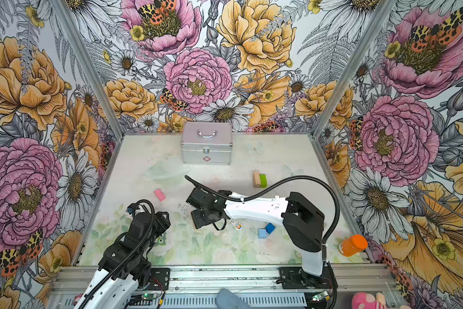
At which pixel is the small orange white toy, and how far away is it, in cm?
(238, 226), 86.7 cm
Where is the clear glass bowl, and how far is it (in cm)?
(168, 173), 106.7 cm
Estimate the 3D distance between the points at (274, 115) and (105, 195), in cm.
99.1
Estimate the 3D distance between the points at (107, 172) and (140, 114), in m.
0.368
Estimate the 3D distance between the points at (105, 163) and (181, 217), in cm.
53.8
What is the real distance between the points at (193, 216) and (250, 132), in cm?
70.6
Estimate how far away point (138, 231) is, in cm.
58.0
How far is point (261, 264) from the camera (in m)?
0.803
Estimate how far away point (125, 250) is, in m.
0.562
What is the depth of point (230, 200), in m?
0.581
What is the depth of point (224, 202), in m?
0.605
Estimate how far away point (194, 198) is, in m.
0.677
